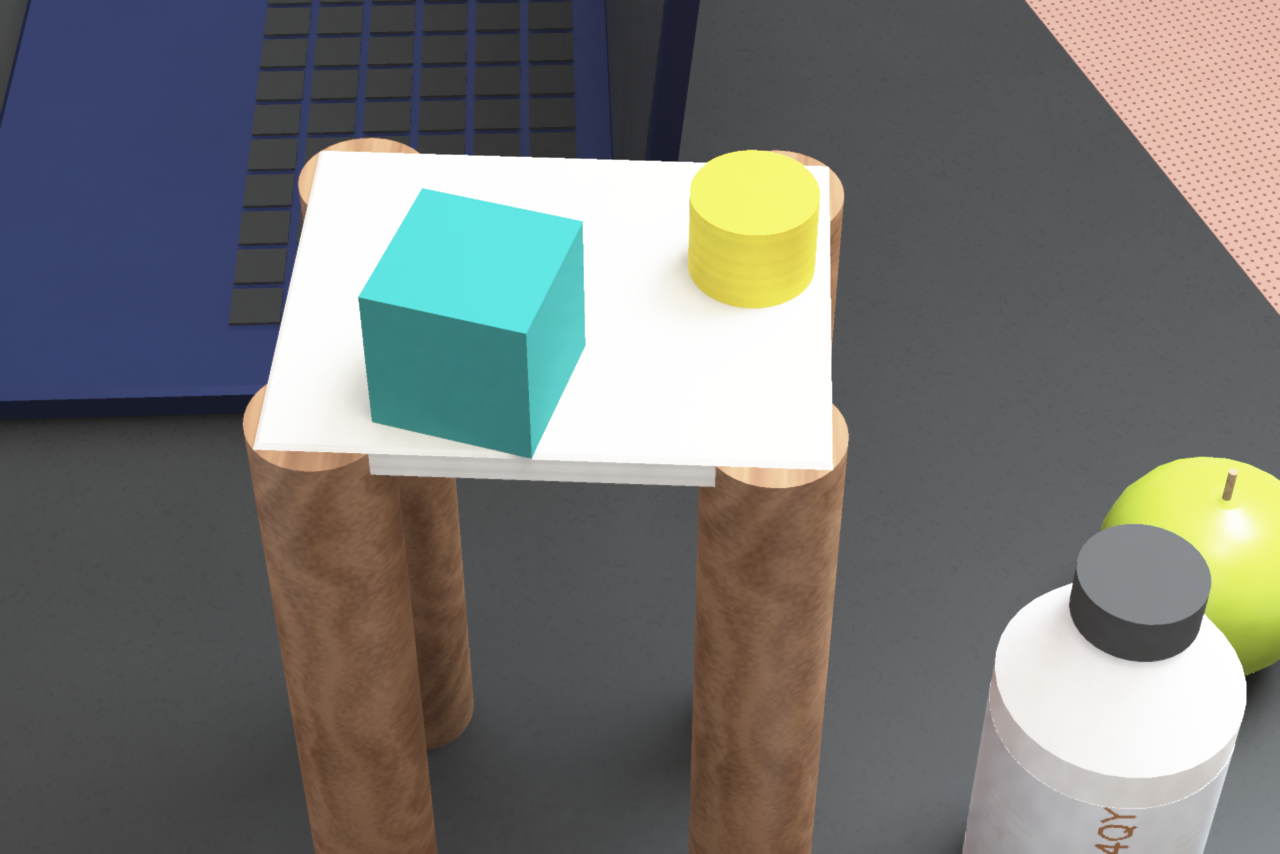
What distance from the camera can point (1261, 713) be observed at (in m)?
0.657

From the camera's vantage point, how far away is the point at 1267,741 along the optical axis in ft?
2.133

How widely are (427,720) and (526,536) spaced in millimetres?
82

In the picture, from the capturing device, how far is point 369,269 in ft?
1.645

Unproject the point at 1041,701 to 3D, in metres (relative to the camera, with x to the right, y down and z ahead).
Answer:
(0.092, 0.063, 0.546)

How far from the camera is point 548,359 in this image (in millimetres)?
458

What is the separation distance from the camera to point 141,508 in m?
0.710

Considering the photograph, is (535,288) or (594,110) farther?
(594,110)

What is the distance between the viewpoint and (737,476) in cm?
46.1

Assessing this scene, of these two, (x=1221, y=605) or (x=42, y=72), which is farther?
(x=42, y=72)

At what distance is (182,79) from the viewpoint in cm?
83.8

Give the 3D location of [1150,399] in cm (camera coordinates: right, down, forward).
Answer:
(15.9, -0.9, 74.3)

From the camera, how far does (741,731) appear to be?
1.689 feet

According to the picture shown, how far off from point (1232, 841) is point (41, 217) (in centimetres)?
42.7

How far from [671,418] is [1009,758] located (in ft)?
0.474

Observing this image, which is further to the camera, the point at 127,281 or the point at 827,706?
the point at 127,281

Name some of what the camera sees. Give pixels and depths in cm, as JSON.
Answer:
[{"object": "bottle", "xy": [1109, 709], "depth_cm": 53.7}, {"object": "cap", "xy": [753, 229], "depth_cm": 47.9}]

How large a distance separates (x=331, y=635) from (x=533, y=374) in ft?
0.276
